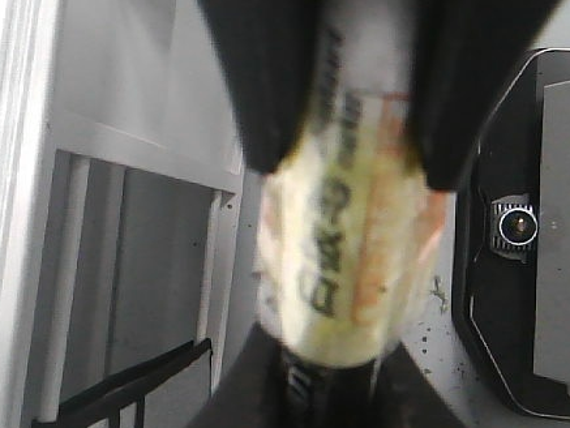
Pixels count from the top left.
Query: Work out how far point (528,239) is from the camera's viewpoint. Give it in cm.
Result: Around 79.5cm.
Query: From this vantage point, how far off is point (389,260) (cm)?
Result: Around 8.3cm.
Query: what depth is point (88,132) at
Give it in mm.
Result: Around 341mm.
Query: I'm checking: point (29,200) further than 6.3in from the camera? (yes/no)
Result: Yes.
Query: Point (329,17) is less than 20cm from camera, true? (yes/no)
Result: Yes.
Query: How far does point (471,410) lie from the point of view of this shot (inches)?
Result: Around 39.1in.
